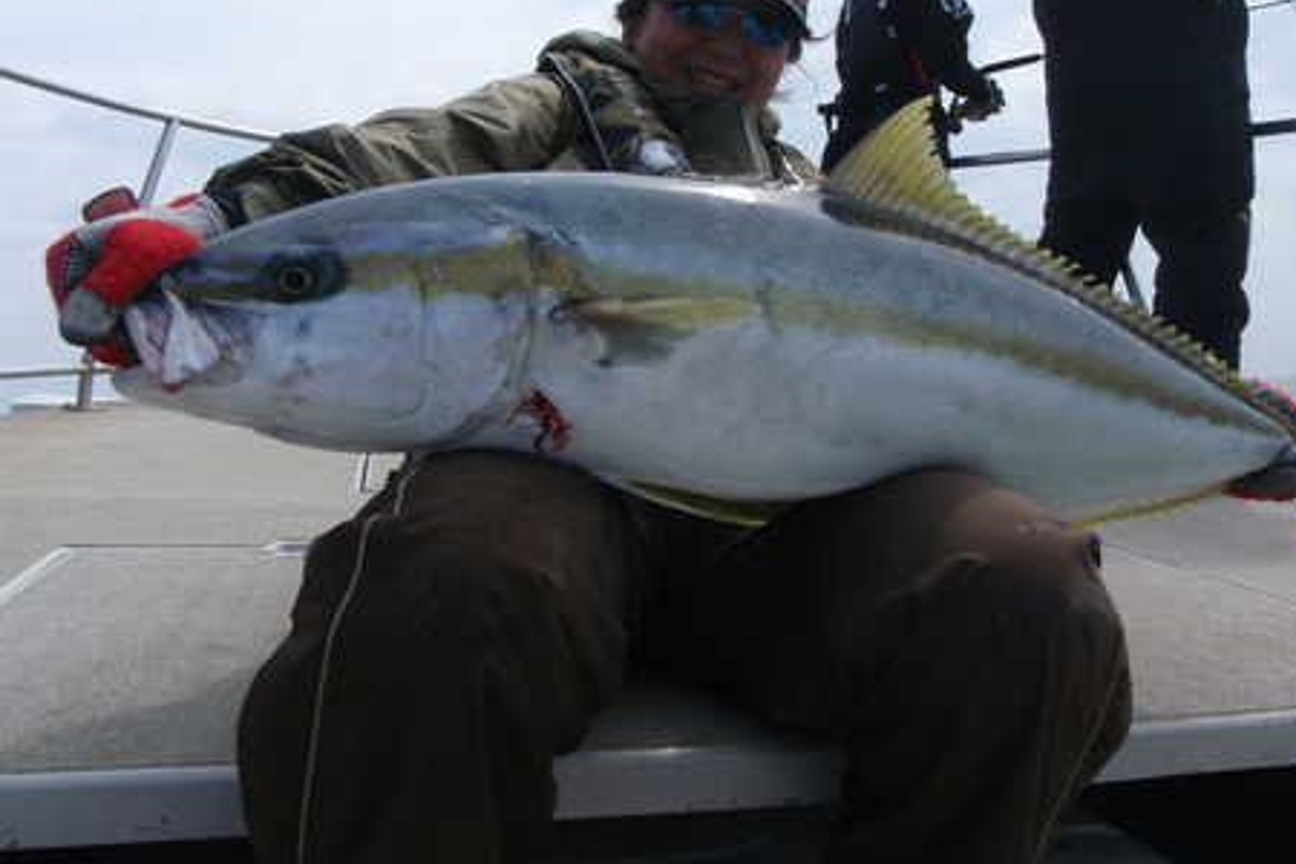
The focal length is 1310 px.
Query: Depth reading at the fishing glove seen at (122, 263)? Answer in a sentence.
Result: It's roughly 0.95 m from the lens.
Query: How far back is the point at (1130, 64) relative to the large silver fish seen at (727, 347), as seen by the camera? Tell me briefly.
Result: Around 0.99 m deeper.
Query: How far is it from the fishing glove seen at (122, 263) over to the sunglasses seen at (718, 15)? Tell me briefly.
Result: roughly 0.71 m
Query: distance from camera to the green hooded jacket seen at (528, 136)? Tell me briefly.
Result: About 1.28 m from the camera.
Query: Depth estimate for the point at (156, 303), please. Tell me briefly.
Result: Estimated at 0.95 m.
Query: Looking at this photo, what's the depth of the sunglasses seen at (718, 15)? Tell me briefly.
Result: Roughly 1.44 m.
